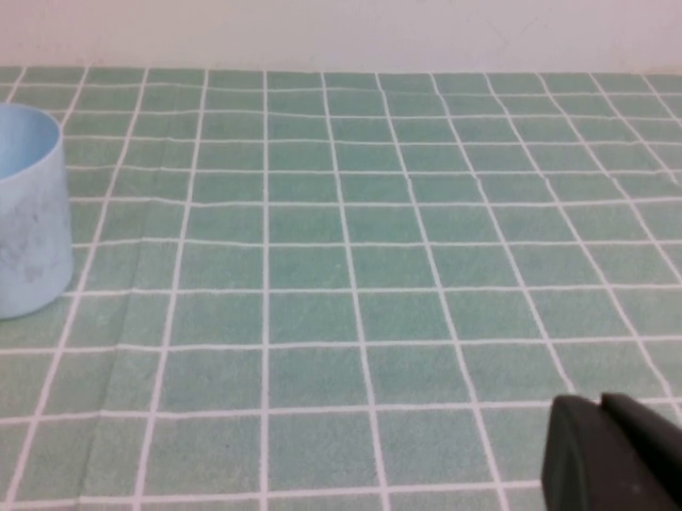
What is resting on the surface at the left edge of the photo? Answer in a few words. A light blue cup
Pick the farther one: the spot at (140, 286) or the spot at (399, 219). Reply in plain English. Measured from the camera, the farther of the spot at (140, 286) and the spot at (399, 219) is the spot at (399, 219).
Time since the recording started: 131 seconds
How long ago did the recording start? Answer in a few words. 131 seconds ago
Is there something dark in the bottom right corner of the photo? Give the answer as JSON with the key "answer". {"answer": "yes"}
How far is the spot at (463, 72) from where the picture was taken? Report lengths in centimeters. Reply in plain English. Looking through the camera, the spot at (463, 72) is about 61.6 cm away.
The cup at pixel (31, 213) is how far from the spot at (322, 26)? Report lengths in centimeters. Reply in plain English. The spot at (322, 26) and the cup at pixel (31, 213) are 35.2 cm apart.
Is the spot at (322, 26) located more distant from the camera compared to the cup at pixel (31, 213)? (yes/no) yes
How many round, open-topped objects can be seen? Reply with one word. One
